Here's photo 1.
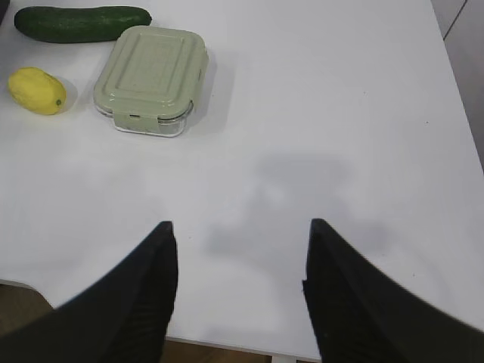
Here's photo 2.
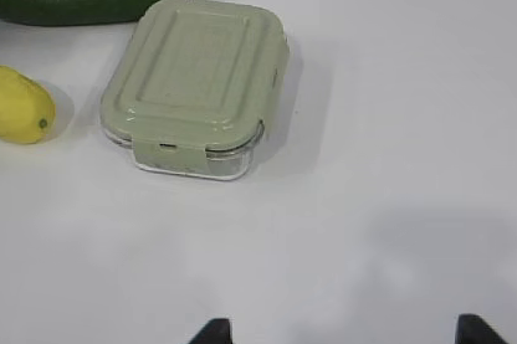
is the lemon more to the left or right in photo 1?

left

